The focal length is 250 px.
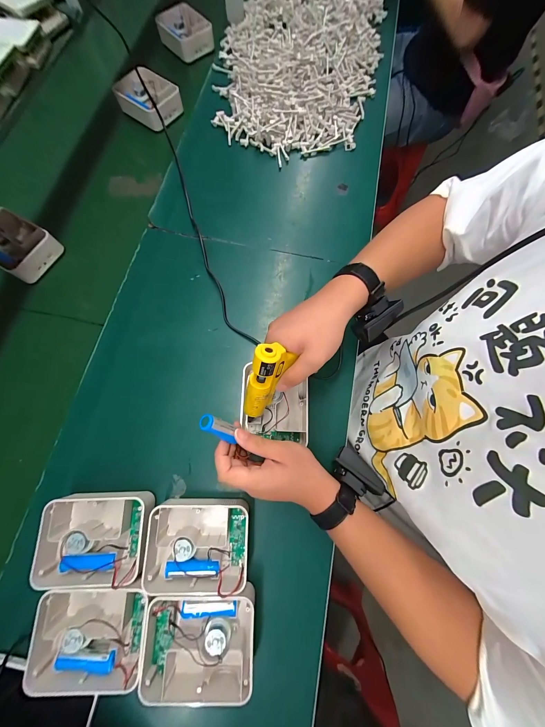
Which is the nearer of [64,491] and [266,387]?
[266,387]

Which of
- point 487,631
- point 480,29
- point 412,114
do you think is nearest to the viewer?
point 487,631

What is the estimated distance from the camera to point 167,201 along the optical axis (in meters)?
0.51

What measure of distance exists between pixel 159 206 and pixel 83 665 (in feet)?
2.28

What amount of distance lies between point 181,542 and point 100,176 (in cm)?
71.7

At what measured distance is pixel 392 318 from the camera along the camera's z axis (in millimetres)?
337

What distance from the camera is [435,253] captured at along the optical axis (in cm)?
35.9

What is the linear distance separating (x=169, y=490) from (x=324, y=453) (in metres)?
0.24

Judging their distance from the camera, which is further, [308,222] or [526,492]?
[308,222]

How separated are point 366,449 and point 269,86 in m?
0.79

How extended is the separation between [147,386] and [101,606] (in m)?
0.30

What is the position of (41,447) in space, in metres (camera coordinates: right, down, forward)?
(-0.359, 0.131, 0.391)

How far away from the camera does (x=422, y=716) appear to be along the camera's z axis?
0.88 meters

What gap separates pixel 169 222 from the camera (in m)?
0.50

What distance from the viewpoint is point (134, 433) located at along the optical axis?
1.311ft

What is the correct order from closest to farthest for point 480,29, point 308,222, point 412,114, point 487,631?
point 487,631
point 308,222
point 480,29
point 412,114

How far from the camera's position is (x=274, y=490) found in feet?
1.01

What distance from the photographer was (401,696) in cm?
91.7

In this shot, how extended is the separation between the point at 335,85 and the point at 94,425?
2.934 ft

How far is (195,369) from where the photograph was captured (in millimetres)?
439

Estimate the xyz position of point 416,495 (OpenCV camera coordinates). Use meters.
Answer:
(0.154, 0.140, 0.269)

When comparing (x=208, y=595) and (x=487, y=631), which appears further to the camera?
(x=208, y=595)

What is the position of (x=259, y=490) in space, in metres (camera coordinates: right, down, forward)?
(-0.016, 0.152, 0.302)
